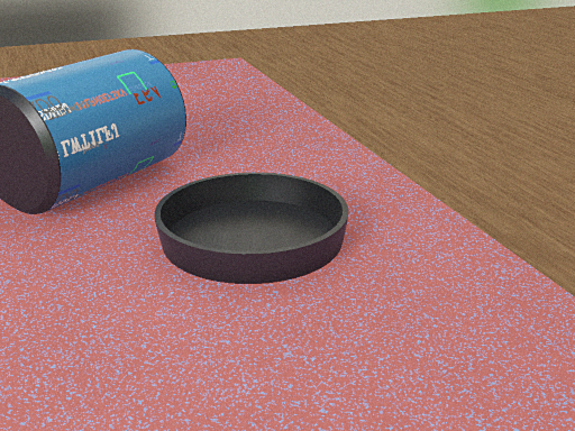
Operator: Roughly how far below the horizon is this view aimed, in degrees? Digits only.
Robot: 25
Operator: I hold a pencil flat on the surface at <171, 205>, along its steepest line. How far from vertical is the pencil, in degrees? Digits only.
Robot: 9
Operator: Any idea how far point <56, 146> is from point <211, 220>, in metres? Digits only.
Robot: 0.090
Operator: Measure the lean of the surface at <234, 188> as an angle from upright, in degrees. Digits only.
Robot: 8
